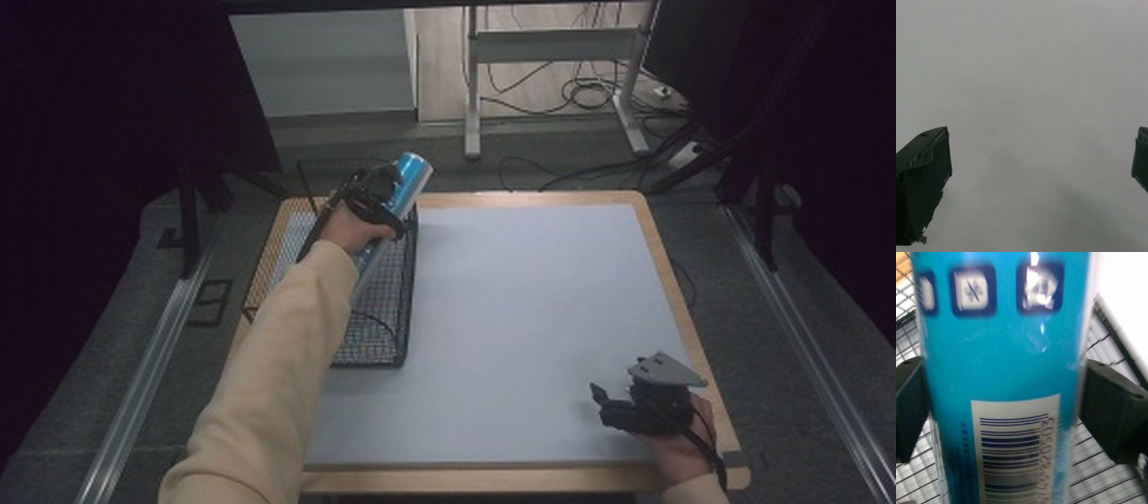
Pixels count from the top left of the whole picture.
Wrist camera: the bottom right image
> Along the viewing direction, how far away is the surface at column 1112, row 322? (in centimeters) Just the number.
19.3
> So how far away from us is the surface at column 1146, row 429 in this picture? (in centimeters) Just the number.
7.8
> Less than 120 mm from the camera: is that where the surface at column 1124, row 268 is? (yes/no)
no
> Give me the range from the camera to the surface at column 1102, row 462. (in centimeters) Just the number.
18.3
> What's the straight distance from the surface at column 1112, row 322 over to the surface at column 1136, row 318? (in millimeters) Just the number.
17
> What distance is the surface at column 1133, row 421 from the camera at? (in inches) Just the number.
3.1
